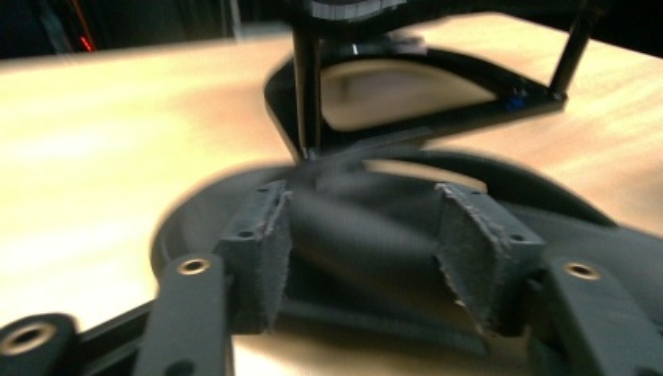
The estimated depth of the black sandal located at column 360, row 227 from the camera is 12.7 cm.
The estimated depth of the spot at column 157, row 185 from the camera is 23.9 cm.
The estimated depth of the spot at column 521, row 71 from the camera is 40.7 cm.
The estimated depth of the spot at column 71, row 144 from the camera is 28.2 cm.
